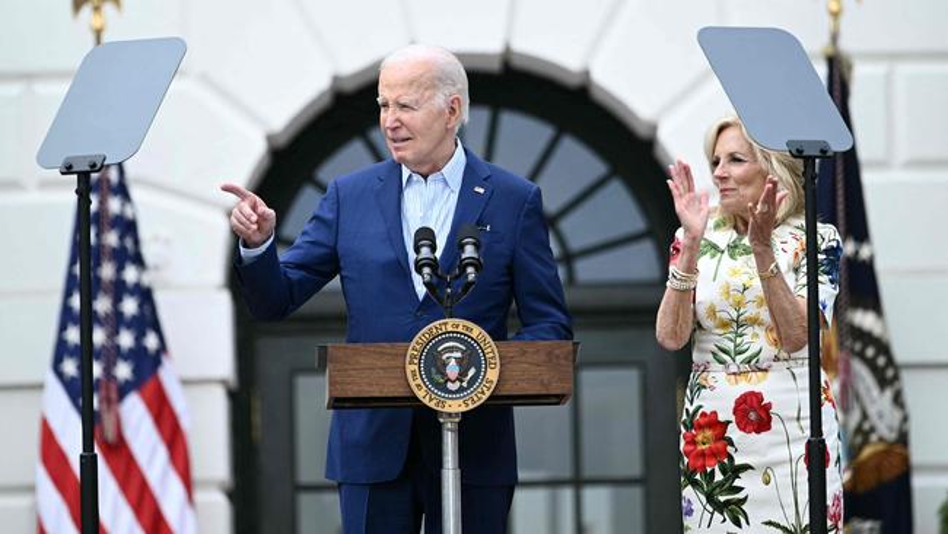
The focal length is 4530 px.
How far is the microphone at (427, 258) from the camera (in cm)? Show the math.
Edges: (422, 226), (428, 284)
Physical span across the line of sight ≈ 12.2 cm
Apparent span = √((428 - 422)² + (284 - 226)²) = 58 px
Distance from the camera = focal length × physical span / apparent span = 4530 × 12.2 / 58 = 952.9 cm
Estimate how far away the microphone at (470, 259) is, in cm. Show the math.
Edges: (469, 225), (471, 285)
Physical span across the line of sight ≈ 12.8 cm
Apparent span = √((471 - 469)² + (285 - 225)²) = 60 px
Distance from the camera = focal length × physical span / apparent span = 4530 × 12.8 / 60 = 966.4 cm
